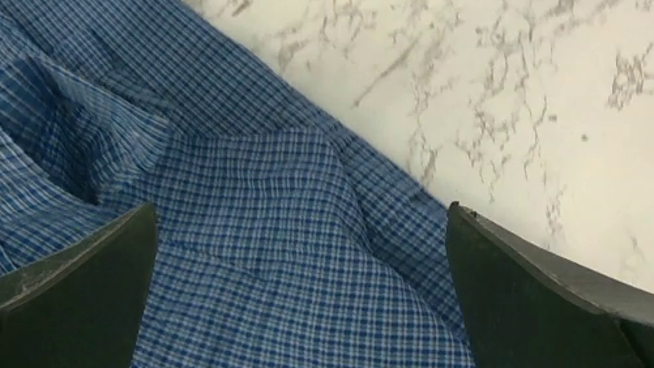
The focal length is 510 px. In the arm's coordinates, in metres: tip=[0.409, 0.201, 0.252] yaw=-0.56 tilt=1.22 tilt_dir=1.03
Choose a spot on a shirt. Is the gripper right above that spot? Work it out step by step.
Shirt: pixel (285, 266)
Where the gripper would land: (322, 283)
Gap right in the picture ≈ -0.026 m
Gap up in the picture ≈ 0.012 m
Picture right, in the arm's axes = (cos(yaw), sin(yaw)) = (cos(-0.56), sin(-0.56)) = (0.847, -0.531)
Picture up, in the arm's axes = (-sin(yaw), cos(yaw)) = (0.531, 0.847)
Move = gap right * picture right + gap up * picture up = -0.026 * (0.847, -0.531) + 0.012 * (0.531, 0.847) = (-0.016, 0.024) m
Goal = tip + move = (0.409, 0.201) + (-0.016, 0.024) = (0.393, 0.225) m
Length of the move = sqrt((-0.016)^2 + 0.024^2) = 0.029 m
Lined up (within 0.02 m)? 0.029 >= 0.02, so no
